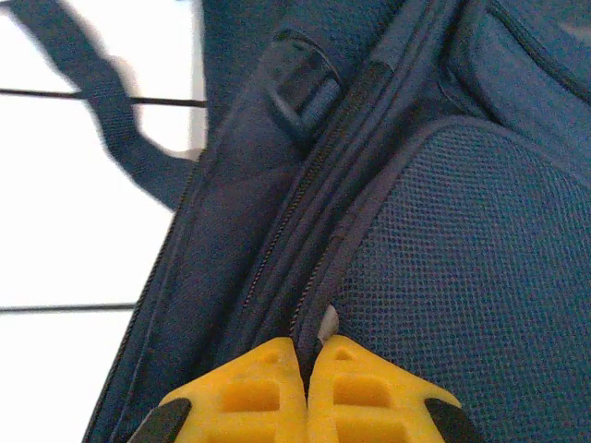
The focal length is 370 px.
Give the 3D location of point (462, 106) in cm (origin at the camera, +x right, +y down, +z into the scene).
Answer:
(7.9, -5.7, 17.2)

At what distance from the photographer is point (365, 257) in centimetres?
10.9

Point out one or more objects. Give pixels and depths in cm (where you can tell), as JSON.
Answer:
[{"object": "dark buckle", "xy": [309, 88], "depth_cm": 14.0}, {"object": "loose strap", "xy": [102, 101], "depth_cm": 17.3}, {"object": "mesh panel", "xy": [462, 277]}]

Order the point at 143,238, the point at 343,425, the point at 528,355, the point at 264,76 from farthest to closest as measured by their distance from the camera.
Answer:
the point at 143,238
the point at 264,76
the point at 528,355
the point at 343,425

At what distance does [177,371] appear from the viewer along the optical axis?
0.365ft

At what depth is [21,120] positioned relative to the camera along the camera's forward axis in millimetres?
165

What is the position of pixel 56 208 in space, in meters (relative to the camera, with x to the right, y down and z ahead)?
(-0.105, -0.008, 0.159)

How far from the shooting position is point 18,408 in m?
0.139

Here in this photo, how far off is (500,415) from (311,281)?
7.1cm

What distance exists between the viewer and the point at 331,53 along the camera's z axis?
5.65 inches

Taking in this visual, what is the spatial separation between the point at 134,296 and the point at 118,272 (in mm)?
13

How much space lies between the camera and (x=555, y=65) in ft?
0.613

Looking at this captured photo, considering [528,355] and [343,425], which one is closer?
[343,425]

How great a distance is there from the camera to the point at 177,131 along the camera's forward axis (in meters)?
0.177

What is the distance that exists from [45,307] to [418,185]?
155mm

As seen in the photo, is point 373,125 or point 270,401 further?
point 373,125

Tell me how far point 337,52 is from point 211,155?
0.215 ft

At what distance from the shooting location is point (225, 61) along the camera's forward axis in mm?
181
